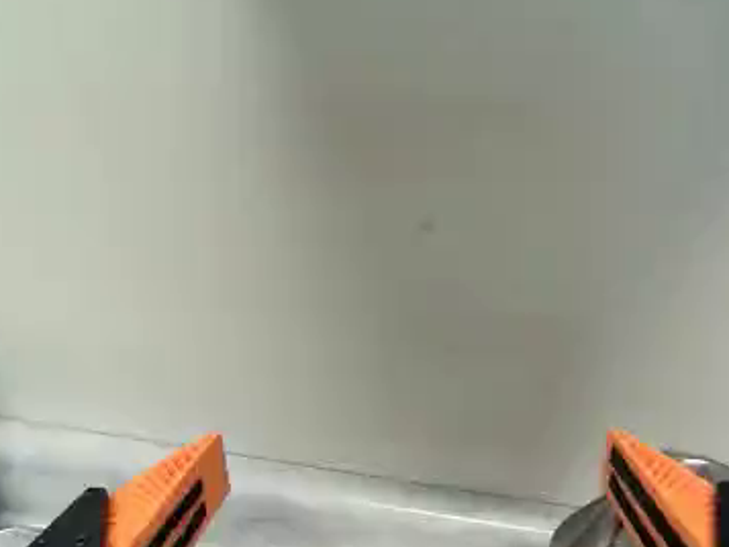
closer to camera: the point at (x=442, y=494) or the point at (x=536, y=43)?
point at (x=536, y=43)
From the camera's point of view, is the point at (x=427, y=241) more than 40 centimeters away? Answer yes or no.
No.
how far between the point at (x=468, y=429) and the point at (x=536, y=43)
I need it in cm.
23.3
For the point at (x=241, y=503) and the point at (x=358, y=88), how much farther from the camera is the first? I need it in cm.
12.4
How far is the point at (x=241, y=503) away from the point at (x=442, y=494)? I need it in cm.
16.0
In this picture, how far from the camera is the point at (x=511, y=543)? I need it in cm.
32.3
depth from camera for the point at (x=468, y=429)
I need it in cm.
32.3
